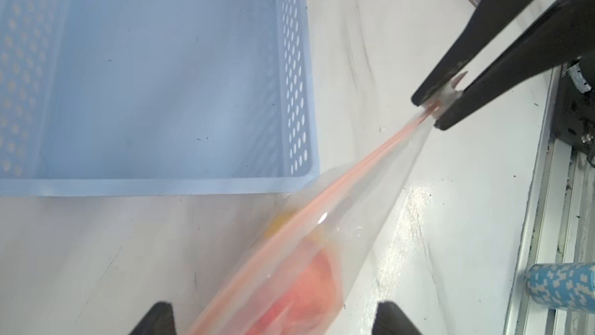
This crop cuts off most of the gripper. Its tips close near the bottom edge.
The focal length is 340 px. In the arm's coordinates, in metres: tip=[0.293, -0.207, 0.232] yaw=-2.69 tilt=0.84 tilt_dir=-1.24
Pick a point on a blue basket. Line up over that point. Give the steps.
Blue basket: at (130, 186)
Where the gripper would land: (242, 287)
Error right in the picture ~ -0.083 m
Error up in the picture ~ 0.065 m
Picture right, in the arm's axes = (cos(yaw), sin(yaw)) = (cos(-2.69), sin(-2.69)) = (-0.900, -0.436)
Picture up, in the arm's axes = (-sin(yaw), cos(yaw)) = (0.436, -0.900)
Move = error right * picture right + error up * picture up = -0.083 * (-0.900, -0.436) + 0.065 * (0.436, -0.900) = (0.103, -0.022) m
Goal = tip + move = (0.293, -0.207) + (0.103, -0.022) = (0.396, -0.229) m
Length of the move = sqrt(0.103**2 + (-0.022)**2) = 0.105 m
Lined up before moving (within 0.02 m)? 0.105 >= 0.02, so no
